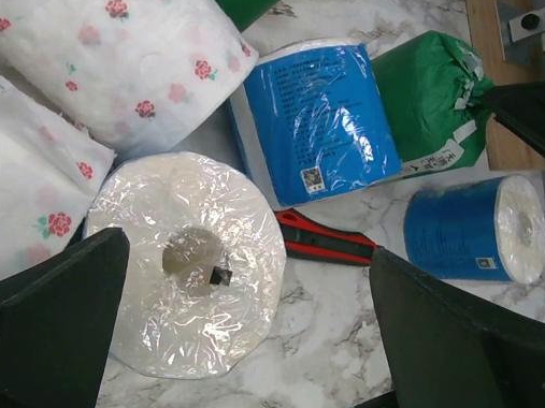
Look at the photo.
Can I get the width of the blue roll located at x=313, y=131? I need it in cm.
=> 10.4 centimetres.
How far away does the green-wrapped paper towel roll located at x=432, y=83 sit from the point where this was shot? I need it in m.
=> 0.316 metres.
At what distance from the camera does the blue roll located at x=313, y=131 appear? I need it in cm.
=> 27.4 centimetres.
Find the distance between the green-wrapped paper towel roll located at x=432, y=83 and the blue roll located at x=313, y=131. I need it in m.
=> 0.113 metres.
